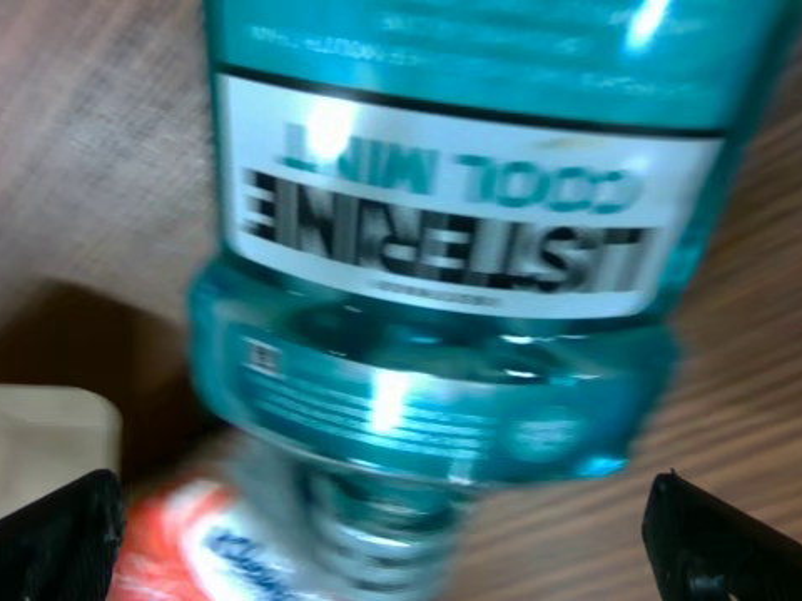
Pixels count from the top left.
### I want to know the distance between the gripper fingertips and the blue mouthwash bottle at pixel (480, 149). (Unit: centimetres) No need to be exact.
6 centimetres

